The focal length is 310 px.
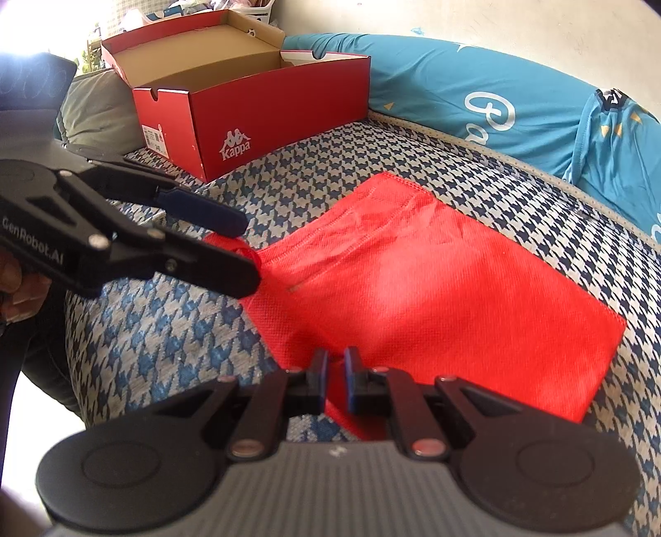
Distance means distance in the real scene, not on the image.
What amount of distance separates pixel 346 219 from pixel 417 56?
0.393 m

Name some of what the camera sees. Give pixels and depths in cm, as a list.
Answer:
- open red shoebox [256,108]: 32.4 cm

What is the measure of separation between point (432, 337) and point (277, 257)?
128 mm

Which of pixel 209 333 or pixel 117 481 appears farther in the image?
pixel 209 333

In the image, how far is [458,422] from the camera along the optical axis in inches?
2.64

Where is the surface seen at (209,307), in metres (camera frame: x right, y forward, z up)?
(-0.089, 0.199, -0.016)

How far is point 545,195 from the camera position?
0.316 metres

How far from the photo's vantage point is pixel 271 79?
311mm

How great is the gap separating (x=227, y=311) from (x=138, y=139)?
1.485ft

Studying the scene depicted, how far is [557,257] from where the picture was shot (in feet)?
0.757

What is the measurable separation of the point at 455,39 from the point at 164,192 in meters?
0.562

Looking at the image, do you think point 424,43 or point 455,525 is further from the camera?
point 424,43

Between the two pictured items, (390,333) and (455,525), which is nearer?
(455,525)

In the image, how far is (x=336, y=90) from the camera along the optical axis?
40.7 cm

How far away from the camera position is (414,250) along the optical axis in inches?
8.07

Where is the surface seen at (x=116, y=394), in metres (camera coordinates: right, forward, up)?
(-0.142, 0.148, -0.070)

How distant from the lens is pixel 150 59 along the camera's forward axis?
0.362 meters

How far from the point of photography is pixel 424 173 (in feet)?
1.104
